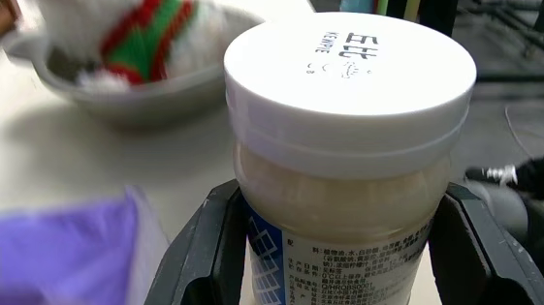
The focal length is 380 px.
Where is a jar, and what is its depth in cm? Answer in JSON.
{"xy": [347, 102], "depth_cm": 6.5}
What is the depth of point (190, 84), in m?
0.23
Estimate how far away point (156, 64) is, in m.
0.24
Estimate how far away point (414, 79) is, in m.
0.07
